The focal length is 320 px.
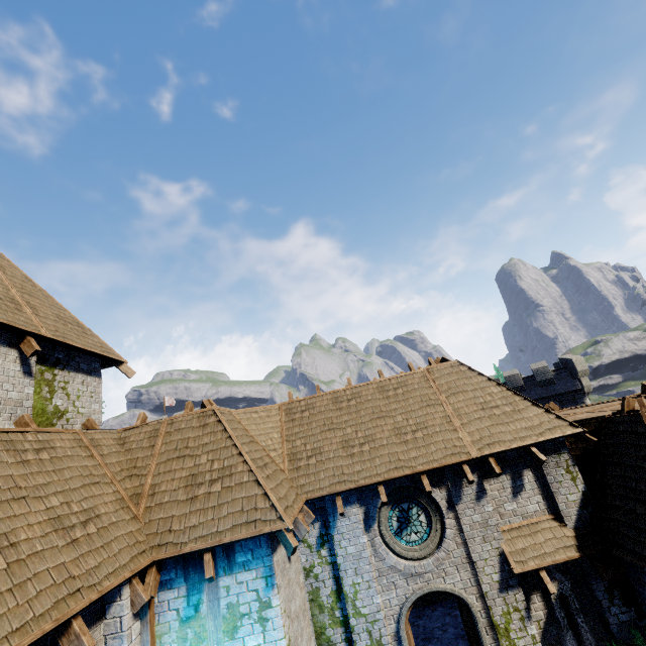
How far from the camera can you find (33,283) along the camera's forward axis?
1157 centimetres

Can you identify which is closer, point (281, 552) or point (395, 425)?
point (281, 552)

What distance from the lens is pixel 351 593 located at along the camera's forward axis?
9227mm

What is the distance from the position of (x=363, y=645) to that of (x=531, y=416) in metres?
8.28

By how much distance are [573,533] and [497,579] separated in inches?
102

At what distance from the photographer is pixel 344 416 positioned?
11.8m

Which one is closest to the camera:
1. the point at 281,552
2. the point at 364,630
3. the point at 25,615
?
the point at 25,615

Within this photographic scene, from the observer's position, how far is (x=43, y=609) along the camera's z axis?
4.64m

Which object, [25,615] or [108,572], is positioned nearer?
[25,615]

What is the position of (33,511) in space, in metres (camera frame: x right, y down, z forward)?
(-5.11, 3.32, 5.70)

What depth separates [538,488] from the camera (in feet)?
32.6

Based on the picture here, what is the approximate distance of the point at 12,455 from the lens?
624cm

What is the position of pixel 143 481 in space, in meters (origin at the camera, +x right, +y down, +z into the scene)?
(-4.62, 4.10, 8.33)

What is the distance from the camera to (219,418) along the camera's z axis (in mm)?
9523

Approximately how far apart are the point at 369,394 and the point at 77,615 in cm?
943

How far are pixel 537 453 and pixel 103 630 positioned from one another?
37.0 feet

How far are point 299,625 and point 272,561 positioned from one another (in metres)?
2.31

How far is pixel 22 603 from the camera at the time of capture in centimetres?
450

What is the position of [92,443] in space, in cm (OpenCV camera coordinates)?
(-600, 314, 841)

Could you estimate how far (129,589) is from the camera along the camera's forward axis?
20.5 ft

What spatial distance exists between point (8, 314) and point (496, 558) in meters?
15.1

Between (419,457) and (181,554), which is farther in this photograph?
(419,457)

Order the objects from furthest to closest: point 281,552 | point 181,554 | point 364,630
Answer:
1. point 364,630
2. point 281,552
3. point 181,554
